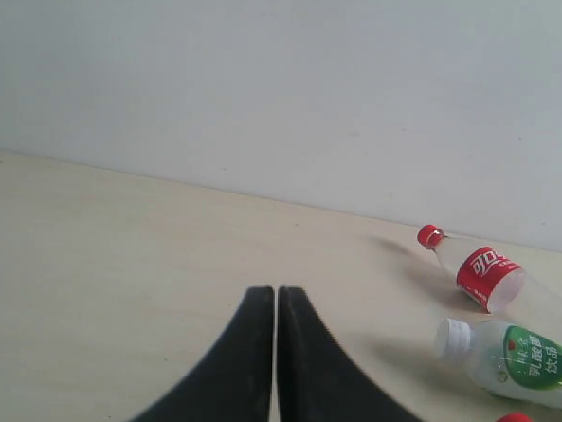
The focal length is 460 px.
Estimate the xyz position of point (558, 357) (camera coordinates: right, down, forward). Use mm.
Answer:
(224, 118, 387)

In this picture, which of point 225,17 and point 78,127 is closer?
point 225,17

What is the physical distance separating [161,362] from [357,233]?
363mm

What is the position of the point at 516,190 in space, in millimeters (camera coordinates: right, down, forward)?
(355, -32, 711)

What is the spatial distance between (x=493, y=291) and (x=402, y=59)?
30.8 cm

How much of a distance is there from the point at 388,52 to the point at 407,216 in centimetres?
25.4

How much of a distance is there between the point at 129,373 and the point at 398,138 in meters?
0.470

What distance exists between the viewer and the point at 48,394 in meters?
0.336

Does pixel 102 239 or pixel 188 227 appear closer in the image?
pixel 102 239

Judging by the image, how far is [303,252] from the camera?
587 millimetres

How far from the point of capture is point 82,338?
0.389 m

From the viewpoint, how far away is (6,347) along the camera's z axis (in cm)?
36.4

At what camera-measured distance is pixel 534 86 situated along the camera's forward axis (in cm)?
63.3

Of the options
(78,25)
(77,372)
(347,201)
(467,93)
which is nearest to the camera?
(77,372)

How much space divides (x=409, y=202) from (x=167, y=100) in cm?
38.7

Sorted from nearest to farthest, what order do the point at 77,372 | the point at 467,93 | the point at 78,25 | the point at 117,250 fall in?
the point at 77,372
the point at 117,250
the point at 78,25
the point at 467,93

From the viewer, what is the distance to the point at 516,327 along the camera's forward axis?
0.417 m

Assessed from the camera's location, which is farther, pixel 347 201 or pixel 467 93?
pixel 347 201

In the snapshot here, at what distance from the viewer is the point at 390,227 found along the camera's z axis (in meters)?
0.711

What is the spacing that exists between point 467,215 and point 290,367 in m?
0.710

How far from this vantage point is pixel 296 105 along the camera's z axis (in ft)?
2.082

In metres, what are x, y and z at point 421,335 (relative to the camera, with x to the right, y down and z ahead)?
(0.144, 0.127, 0.488)

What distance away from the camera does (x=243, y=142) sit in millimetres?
659
